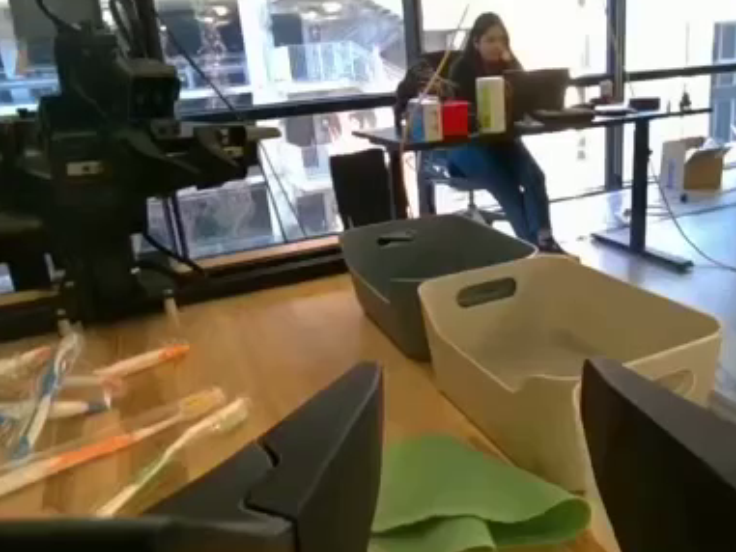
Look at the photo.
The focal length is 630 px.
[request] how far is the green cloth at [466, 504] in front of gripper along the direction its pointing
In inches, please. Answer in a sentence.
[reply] In the pointing direction, the distance still to close between the jaws and the green cloth at [466, 504] is 6.7 in.
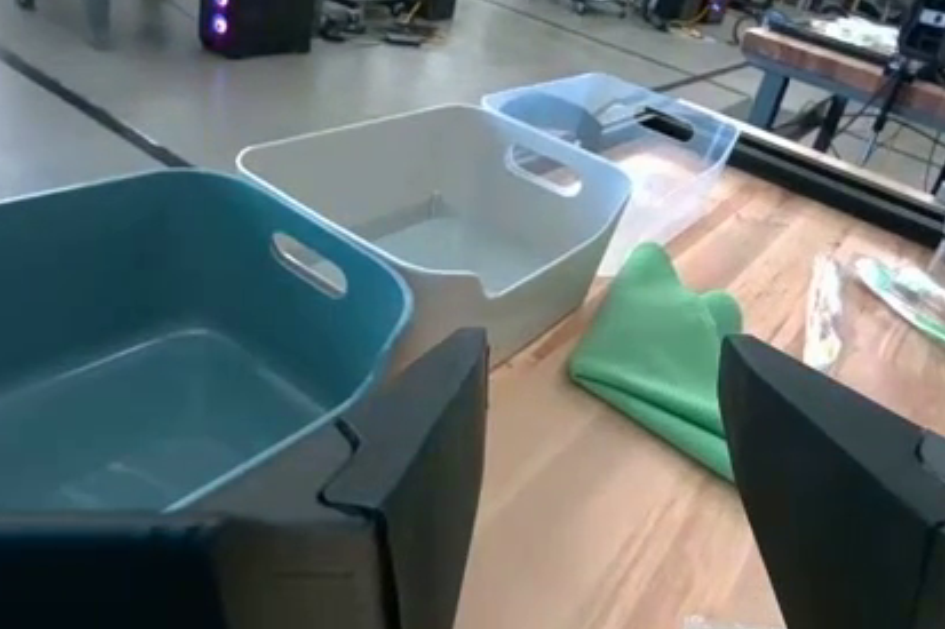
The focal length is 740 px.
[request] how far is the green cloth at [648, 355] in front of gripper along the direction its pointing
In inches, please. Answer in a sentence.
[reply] In the pointing direction, the distance still to close between the jaws and the green cloth at [648, 355] is 10.2 in.
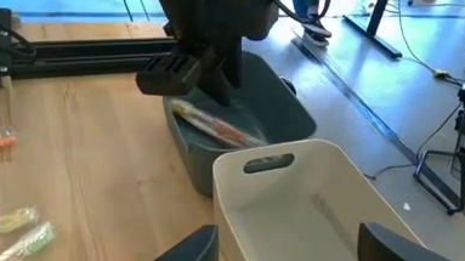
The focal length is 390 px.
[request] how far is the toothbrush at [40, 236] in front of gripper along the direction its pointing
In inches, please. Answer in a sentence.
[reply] In the pointing direction, the distance still to close between the jaws and the toothbrush at [40, 236] is 8.2 in.
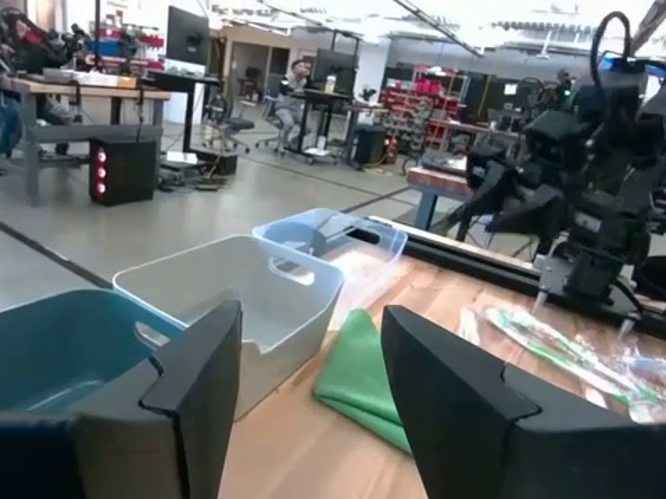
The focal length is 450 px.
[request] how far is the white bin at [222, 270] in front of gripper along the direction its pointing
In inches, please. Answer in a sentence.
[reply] In the pointing direction, the distance still to close between the jaws and the white bin at [222, 270] is 14.2 in.
